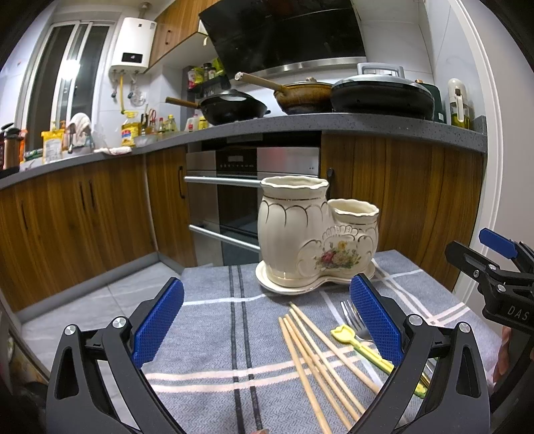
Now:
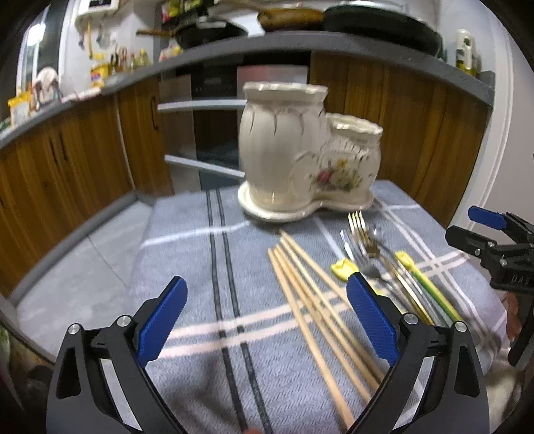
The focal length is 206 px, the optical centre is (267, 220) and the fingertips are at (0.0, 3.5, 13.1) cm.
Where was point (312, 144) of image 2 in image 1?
[316, 233]
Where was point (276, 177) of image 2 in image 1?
[287, 260]
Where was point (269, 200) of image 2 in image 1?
[281, 278]
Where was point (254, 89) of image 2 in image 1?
[269, 186]
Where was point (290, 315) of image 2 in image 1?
[293, 368]
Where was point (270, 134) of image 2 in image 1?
[281, 226]
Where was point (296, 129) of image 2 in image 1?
[302, 221]
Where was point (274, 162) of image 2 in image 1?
[285, 248]
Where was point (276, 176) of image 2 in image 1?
[286, 259]
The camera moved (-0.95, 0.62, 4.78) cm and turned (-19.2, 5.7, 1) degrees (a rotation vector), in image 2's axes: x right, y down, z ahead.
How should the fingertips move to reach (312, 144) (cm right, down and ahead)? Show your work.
In image 1: (316, 233)
Lens distortion: too large to triangulate
Depth ≈ 17.6 cm
Right of the camera ≈ 4.2 cm
Down from the camera ≈ -6.9 cm
From the fingertips = (right, down, depth) - fingertips = (4.2, -6.9, 17.6) - (0.0, 3.5, 13.1) = (4.2, -10.4, 4.5) cm
Between the fingers? no
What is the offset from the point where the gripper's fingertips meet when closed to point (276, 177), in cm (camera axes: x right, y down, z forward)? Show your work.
In image 1: (287, 260)
Lens distortion: too large to triangulate
Depth ≈ 19.2 cm
Right of the camera = (x - centre x) * depth / focal length = (276 - 267) * 19.2 / 206 = 0.8 cm
Down from the camera = (y - centre y) * depth / focal length = (177 - 220) * 19.2 / 206 = -4.0 cm
From the fingertips = (right, down, depth) - fingertips = (0.8, -4.0, 19.2) - (0.0, 3.5, 13.1) = (0.8, -7.5, 6.1) cm
Between the fingers? no
